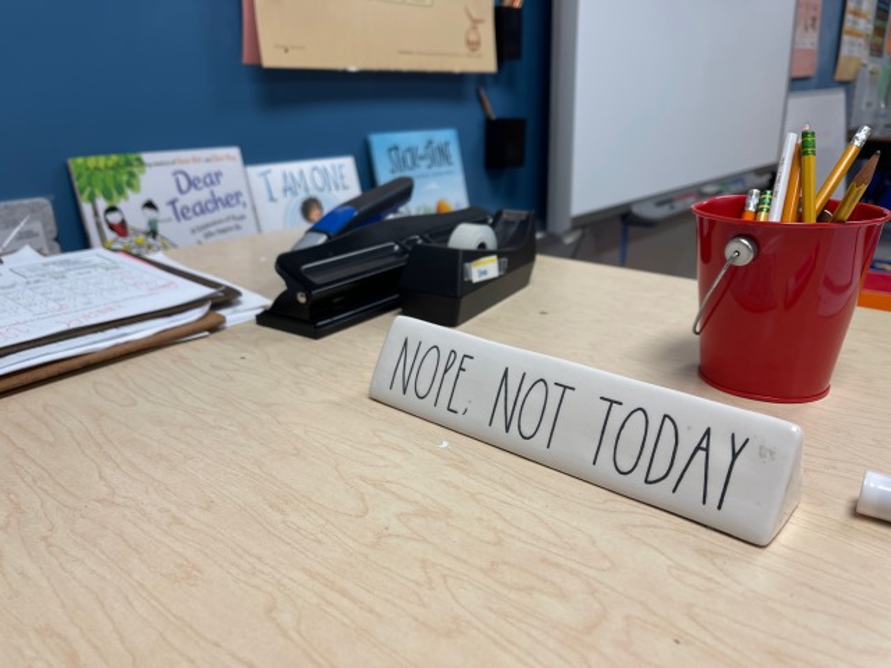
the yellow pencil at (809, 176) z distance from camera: 55.1 cm
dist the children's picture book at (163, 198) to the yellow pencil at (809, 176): 81.3 cm
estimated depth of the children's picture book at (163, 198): 112.6 cm
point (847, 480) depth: 48.9 cm
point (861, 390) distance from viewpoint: 57.8 cm
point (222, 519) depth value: 47.7 cm
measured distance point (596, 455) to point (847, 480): 13.5 cm
